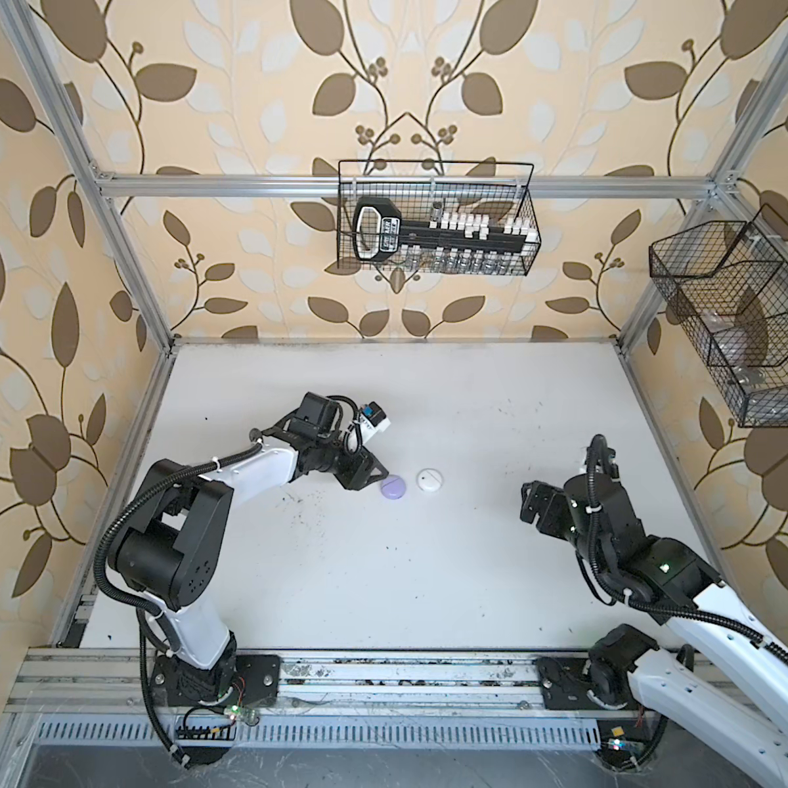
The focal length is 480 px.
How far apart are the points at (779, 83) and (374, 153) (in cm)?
66.3
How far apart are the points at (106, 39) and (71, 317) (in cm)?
46.9
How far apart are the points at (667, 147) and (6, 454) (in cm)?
124.1
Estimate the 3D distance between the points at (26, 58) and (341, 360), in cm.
79.5
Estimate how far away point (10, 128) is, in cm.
74.9
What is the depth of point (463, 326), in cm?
122.3
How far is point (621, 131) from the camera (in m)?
0.868
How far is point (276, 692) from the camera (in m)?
0.741
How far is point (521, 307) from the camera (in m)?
1.178
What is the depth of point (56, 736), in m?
0.715
